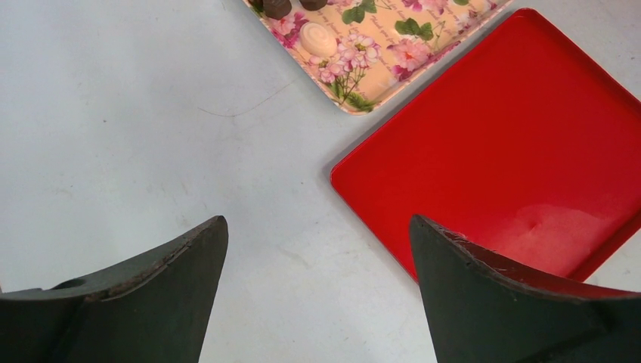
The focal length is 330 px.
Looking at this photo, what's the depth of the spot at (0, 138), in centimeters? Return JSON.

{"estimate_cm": 31.5}

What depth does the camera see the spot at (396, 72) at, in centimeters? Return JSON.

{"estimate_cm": 30.1}

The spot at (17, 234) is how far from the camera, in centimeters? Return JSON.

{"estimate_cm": 29.8}

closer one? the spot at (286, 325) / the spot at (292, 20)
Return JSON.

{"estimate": "spot at (286, 325)"}

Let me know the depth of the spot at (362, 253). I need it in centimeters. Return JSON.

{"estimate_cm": 27.7}

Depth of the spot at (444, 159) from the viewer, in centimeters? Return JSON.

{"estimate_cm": 28.5}

